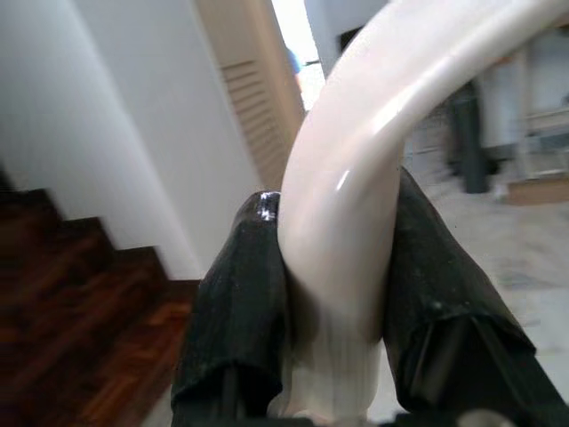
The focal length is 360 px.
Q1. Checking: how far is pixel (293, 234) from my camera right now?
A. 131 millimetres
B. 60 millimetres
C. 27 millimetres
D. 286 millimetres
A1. B. 60 millimetres

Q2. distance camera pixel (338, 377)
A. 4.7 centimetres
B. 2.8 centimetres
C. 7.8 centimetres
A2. C. 7.8 centimetres

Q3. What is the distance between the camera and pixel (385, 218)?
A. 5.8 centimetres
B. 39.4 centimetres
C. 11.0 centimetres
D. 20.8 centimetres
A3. A. 5.8 centimetres

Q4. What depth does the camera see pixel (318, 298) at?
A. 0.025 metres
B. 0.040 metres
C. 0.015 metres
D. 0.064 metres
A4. D. 0.064 metres

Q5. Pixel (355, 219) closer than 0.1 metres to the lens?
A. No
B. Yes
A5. B. Yes

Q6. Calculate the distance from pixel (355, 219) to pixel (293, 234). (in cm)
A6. 1.1 centimetres

